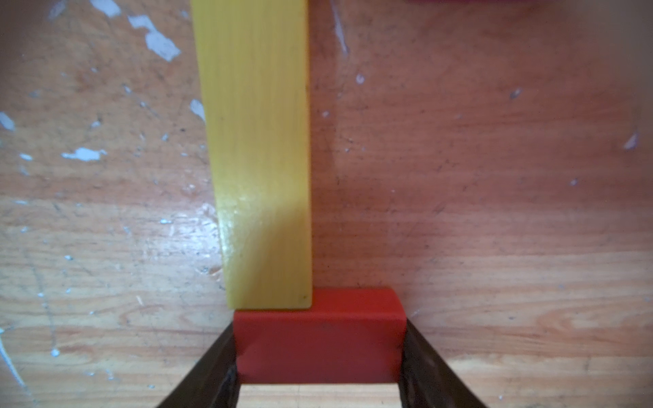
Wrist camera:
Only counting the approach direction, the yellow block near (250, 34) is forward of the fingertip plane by 0.007 metres.
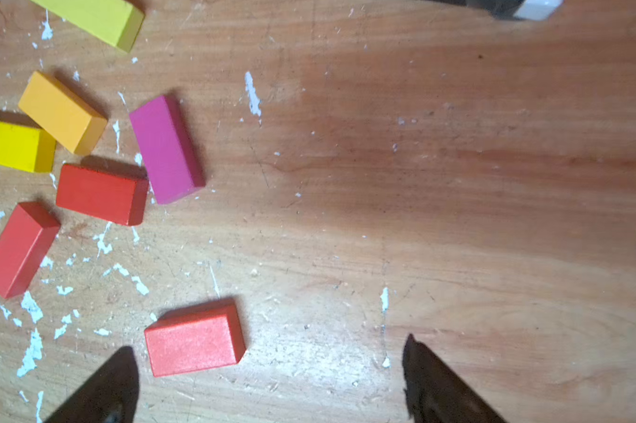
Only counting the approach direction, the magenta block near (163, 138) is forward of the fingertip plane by 0.129 metres.
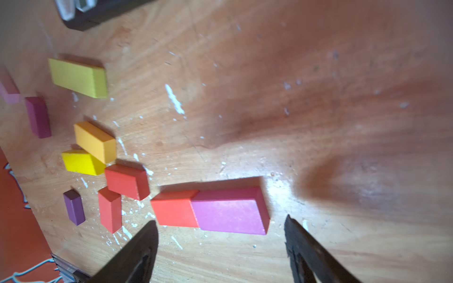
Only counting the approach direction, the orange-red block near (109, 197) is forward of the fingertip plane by 0.097 metres.
